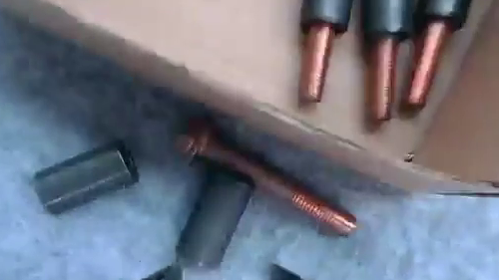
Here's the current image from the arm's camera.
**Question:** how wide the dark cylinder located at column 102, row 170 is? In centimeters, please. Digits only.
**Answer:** 1.7

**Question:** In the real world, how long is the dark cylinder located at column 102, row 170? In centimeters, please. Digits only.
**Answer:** 3.7

